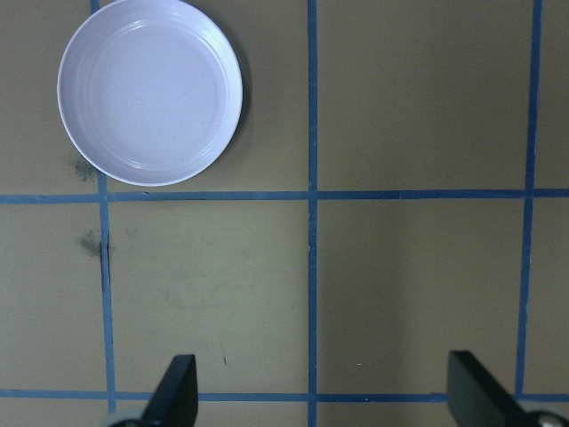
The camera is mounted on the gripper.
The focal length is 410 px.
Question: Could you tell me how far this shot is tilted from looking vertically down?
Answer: 6°

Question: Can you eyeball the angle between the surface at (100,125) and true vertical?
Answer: 72°

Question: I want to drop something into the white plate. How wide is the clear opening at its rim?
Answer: 0.19 m

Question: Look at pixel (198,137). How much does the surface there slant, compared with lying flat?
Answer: 4°

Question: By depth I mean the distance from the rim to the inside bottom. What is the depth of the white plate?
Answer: 0.02 m

